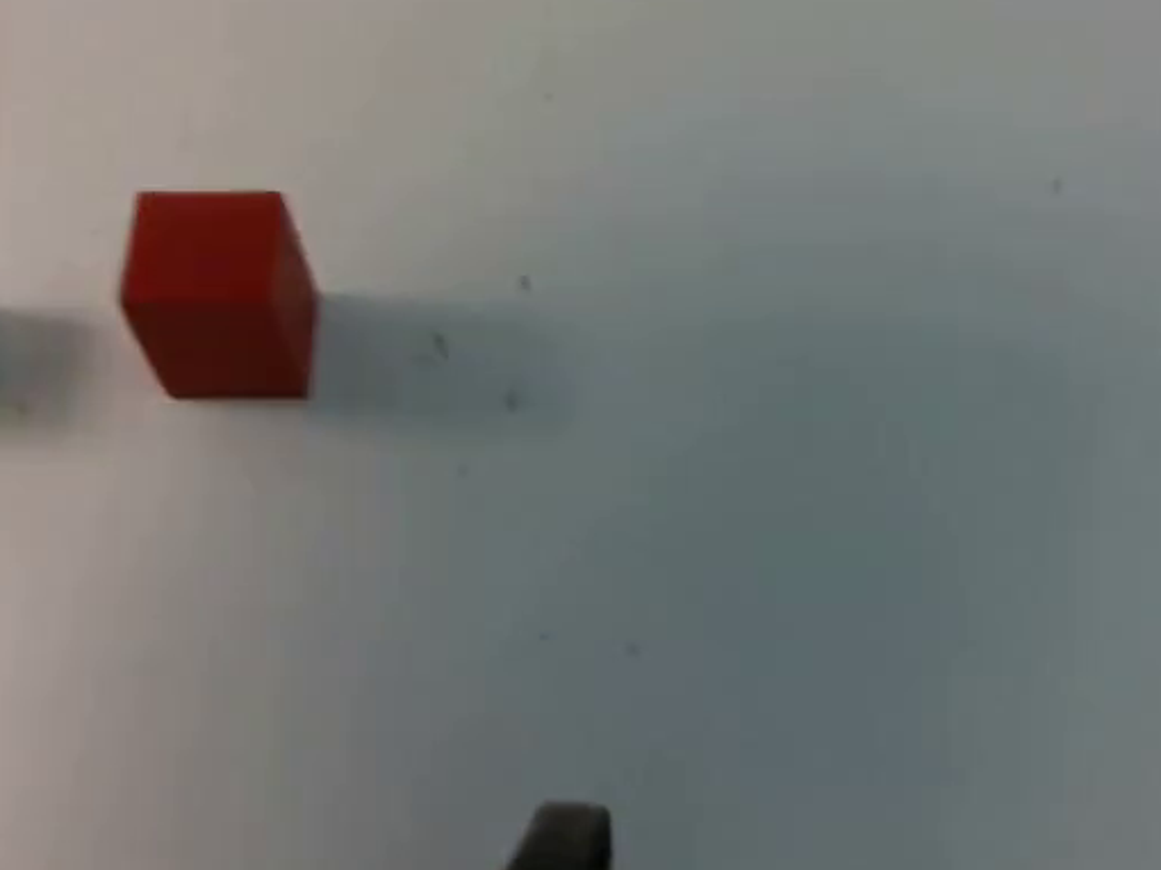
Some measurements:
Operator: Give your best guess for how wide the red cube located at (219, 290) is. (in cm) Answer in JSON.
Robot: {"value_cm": 6.8}
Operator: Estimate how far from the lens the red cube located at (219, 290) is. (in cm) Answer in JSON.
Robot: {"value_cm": 45.3}
